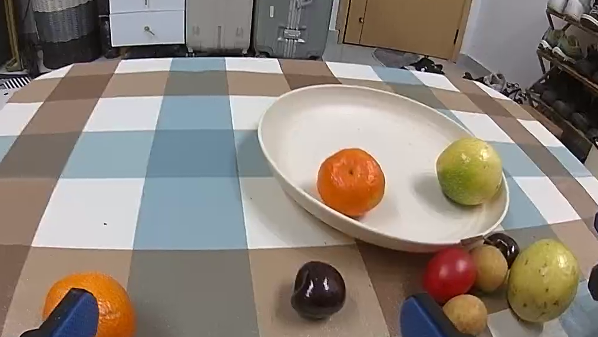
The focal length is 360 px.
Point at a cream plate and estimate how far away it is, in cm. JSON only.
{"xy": [311, 121], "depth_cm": 33.3}
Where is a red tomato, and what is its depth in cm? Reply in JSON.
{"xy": [449, 276], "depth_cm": 18.0}
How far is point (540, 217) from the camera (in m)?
0.262
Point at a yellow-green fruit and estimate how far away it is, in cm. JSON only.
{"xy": [544, 274], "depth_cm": 15.8}
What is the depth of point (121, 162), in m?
0.288
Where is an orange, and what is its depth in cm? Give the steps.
Pixel: (351, 180)
Opposite edges: (333, 154), (367, 211)
Size in the image = √((367 - 333)² + (211 - 154)²) = 66 px
Physical size ≈ 4.3 cm
Distance = focal length · physical size / size in the image = 360 · 4.3 / 66 = 23.5 cm
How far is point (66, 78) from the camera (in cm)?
42.6
